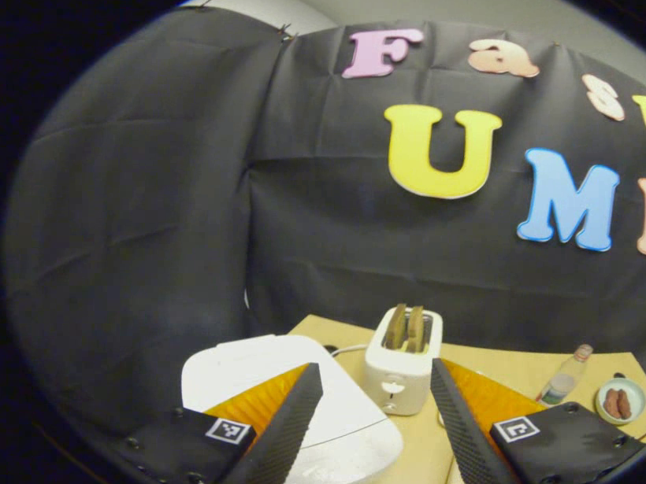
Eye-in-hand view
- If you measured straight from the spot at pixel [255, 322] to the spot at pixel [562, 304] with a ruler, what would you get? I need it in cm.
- My estimate is 99.1 centimeters.
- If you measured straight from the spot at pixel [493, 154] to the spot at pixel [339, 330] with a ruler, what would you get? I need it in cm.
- My estimate is 69.7 centimeters.
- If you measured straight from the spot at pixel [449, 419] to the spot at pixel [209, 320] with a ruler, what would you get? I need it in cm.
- My estimate is 74.3 centimeters.
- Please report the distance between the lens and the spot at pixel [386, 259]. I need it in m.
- Roughly 0.645 meters from the viewpoint.
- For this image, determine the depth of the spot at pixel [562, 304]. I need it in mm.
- The spot at pixel [562, 304] sits about 435 millimeters away.
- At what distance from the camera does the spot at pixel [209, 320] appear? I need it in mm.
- Maybe 675 millimeters.
